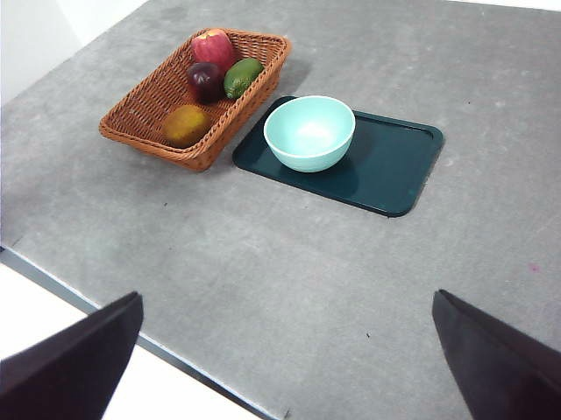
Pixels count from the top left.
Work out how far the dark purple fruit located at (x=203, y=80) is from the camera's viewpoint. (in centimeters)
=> Around 62.1 cm.
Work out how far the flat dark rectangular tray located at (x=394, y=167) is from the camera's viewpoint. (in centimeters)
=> Around 52.4 cm.
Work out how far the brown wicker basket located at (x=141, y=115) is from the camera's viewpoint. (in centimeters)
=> Around 63.2 cm.
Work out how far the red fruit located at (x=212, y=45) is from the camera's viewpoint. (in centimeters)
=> Around 64.8 cm.
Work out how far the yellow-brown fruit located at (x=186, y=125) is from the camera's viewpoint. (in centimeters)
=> Around 56.9 cm.
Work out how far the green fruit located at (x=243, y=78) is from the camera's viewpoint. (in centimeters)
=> Around 61.5 cm.
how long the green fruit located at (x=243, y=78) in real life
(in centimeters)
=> Around 7.5 cm.
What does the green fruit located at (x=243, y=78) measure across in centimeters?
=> Around 4.2 cm.
